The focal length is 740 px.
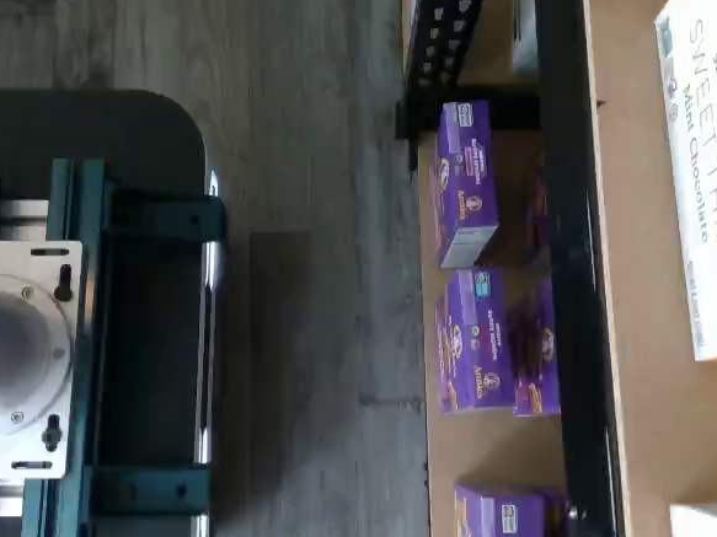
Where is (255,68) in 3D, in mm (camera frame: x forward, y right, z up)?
(1183, -164, 317)

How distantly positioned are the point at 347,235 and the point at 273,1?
0.408m

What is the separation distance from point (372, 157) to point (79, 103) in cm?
52.8

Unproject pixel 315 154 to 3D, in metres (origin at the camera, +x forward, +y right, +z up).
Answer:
(1.153, -0.067, 0.178)

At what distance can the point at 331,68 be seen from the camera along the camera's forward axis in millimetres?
1187

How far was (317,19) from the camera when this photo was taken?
3.954 feet

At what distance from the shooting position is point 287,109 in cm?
116.8

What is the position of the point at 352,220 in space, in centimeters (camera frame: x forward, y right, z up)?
(113.2, -0.9, 7.3)

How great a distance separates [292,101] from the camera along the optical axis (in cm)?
117.2

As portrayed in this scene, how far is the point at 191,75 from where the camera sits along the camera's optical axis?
117.8cm

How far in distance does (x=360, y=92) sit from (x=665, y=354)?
2.921 feet

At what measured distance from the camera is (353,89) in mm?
1180

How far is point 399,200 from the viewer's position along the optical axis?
3.748ft

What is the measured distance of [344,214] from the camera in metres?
1.134

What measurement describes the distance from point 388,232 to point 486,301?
1.333 feet

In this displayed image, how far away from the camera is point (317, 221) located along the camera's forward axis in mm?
1129
